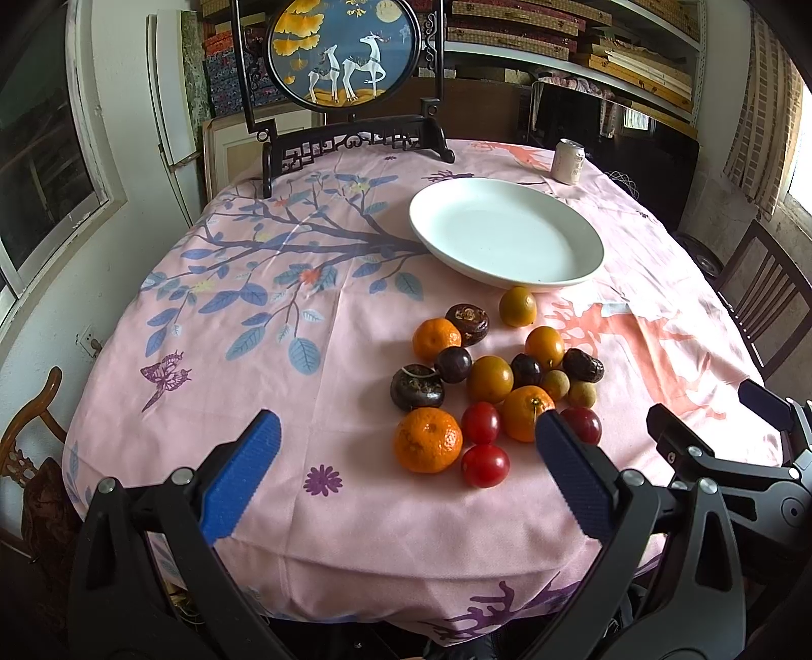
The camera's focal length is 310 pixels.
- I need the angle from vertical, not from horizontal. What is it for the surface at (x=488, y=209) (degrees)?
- roughly 84°
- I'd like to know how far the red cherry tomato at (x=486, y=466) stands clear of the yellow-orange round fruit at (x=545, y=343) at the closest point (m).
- roughly 0.084m
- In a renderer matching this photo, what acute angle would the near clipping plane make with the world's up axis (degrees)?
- roughly 49°
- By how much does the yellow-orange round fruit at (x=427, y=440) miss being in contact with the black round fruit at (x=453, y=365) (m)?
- roughly 0.027m
